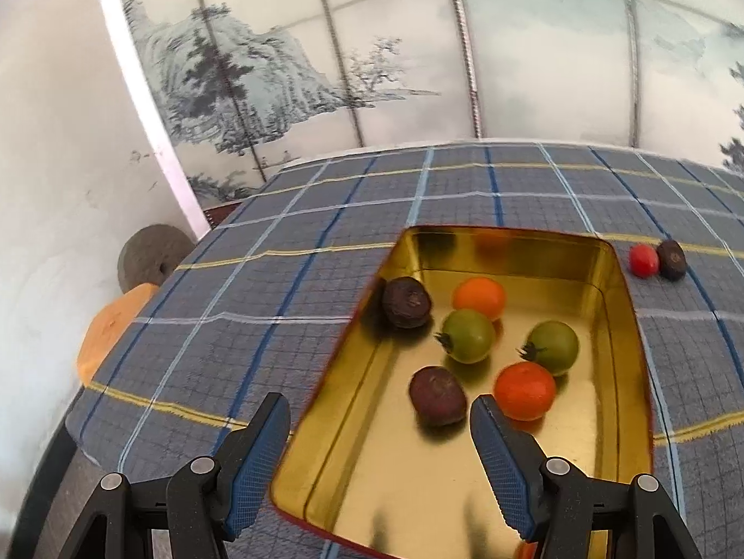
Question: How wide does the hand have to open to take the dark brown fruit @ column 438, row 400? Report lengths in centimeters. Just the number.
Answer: 3.0

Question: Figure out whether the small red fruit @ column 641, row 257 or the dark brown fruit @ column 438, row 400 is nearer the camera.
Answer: dark brown fruit

